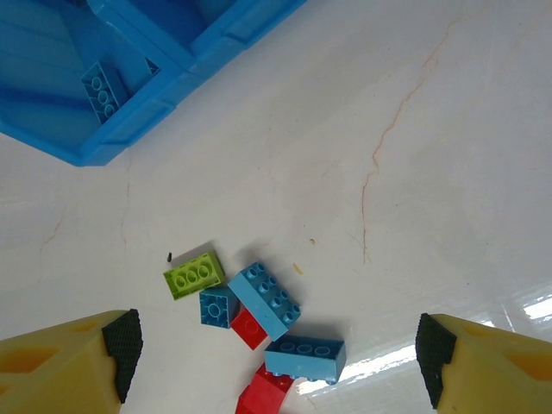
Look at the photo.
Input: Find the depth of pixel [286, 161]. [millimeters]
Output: 294 millimeters
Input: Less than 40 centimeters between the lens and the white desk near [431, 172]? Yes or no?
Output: Yes
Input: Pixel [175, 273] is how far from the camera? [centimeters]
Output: 34.9 centimeters
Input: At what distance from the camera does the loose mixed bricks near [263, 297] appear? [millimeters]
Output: 286 millimeters
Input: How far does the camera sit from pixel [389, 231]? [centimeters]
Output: 26.6 centimeters
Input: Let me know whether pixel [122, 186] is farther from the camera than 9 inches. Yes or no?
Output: Yes
